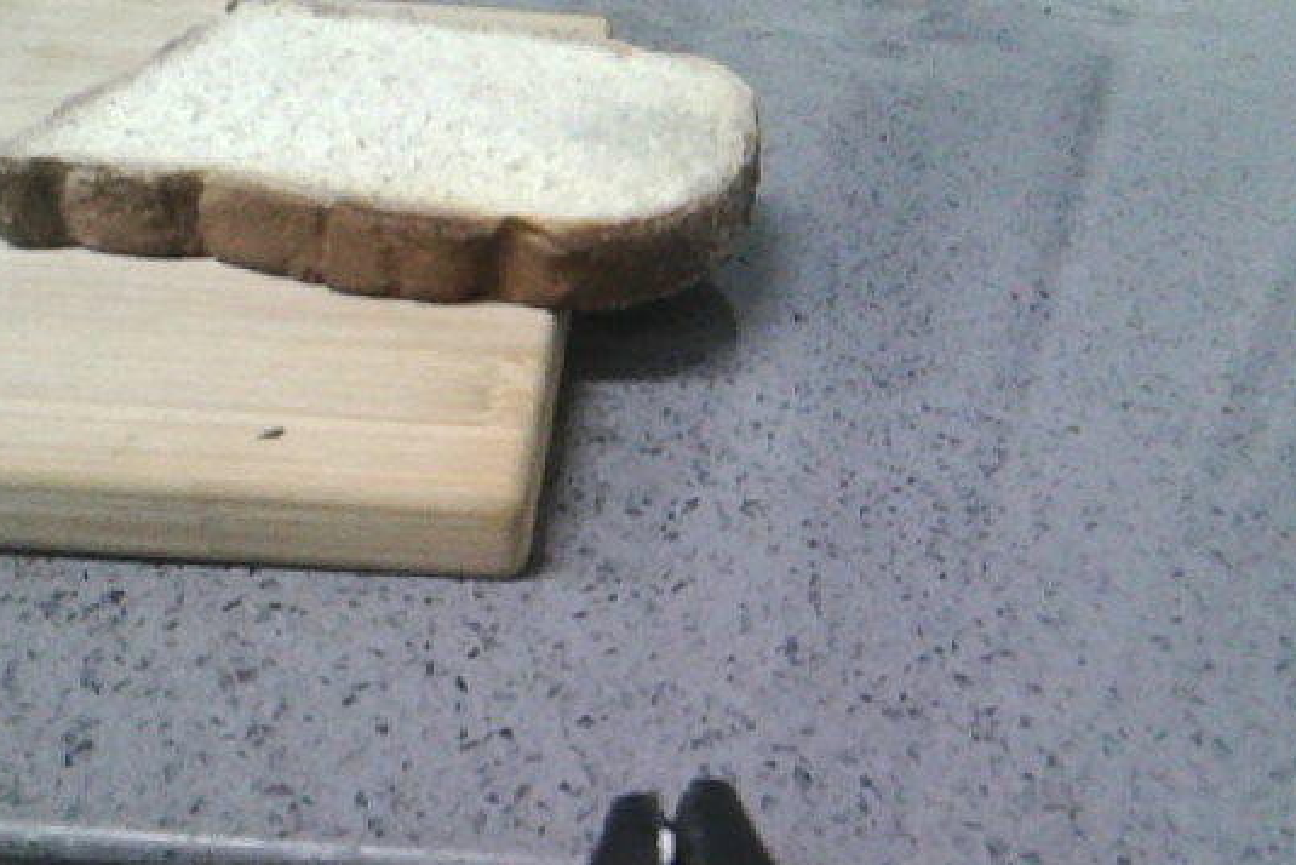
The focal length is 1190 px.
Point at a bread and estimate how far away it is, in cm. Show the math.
Pixel: (393, 146)
Edges: (33, 127), (758, 176)
Apparent size = √((758 - 33)² + (176 - 127)²) = 727 px
Real size ≈ 14.4 cm
Depth = focal length × real size / apparent size = 1190 × 14.4 / 727 = 23.6 cm
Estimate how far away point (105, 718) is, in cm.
16.7
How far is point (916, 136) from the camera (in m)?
0.356
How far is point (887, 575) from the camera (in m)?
0.200
